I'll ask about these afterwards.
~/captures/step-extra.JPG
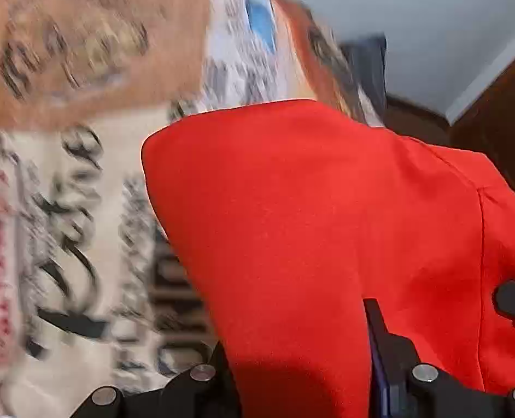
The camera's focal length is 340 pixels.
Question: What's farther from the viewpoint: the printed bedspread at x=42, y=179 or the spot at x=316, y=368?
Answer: The printed bedspread at x=42, y=179.

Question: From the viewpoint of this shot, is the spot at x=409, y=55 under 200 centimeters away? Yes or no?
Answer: Yes.

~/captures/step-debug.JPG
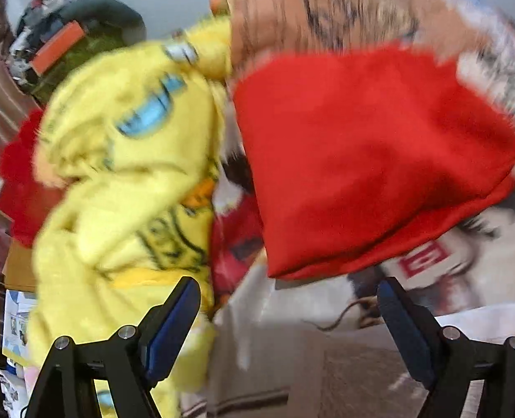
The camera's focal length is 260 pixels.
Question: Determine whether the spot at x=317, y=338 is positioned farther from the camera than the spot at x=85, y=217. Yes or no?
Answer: No.

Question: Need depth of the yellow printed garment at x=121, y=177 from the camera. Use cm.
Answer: 18.1 centimeters.

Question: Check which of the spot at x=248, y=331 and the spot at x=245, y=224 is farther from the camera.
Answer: The spot at x=245, y=224.

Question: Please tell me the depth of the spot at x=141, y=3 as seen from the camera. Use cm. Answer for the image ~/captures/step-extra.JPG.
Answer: 43.8 centimeters.

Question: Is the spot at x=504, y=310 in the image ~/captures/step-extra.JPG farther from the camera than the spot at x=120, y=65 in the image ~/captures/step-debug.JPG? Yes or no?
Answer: No.

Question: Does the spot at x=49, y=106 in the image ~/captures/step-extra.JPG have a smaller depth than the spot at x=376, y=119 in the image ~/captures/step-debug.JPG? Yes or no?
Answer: No.

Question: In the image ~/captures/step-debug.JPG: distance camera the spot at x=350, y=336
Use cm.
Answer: 13.9 centimeters.

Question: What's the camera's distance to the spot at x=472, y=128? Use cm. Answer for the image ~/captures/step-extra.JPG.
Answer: 177.9 centimeters.

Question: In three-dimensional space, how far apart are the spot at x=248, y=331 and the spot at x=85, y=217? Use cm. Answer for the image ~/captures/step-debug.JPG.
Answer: 15.6 centimeters.

